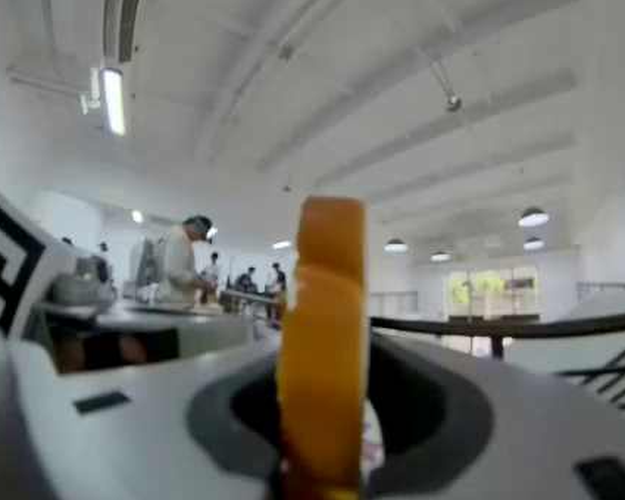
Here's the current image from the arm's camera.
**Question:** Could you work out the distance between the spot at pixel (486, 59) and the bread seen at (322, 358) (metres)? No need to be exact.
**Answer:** 3.1

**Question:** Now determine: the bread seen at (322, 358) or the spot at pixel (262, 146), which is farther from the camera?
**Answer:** spot at pixel (262, 146)

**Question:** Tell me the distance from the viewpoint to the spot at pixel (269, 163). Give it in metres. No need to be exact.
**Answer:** 4.1

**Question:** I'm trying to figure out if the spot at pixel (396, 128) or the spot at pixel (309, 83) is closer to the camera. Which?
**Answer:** spot at pixel (309, 83)

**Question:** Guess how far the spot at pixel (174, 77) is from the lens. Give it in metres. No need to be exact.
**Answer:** 2.0

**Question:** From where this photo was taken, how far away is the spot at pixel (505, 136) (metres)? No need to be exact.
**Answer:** 2.4

